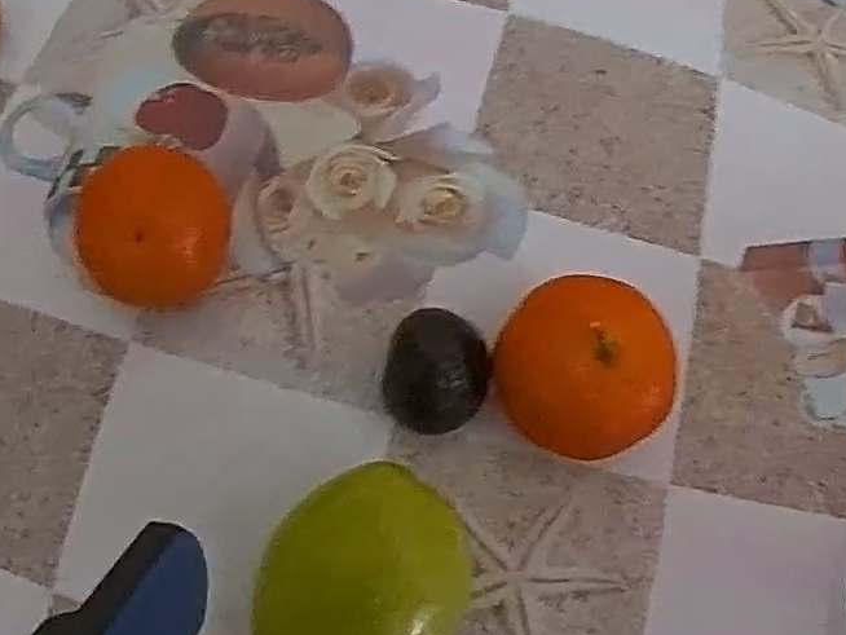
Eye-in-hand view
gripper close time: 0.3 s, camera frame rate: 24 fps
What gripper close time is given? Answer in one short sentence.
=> The gripper close time is 0.3 s.
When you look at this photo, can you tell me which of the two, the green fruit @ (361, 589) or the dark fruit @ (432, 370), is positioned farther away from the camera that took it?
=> The dark fruit.
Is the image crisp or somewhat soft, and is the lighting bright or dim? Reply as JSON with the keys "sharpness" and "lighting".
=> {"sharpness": "somewhat soft", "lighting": "dim"}
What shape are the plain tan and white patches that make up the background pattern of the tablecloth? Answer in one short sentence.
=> They are four-sided, like squares in a checkerboard.
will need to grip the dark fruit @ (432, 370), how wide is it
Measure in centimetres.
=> 2.3 cm.
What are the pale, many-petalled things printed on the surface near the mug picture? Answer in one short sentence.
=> They are printed roses.
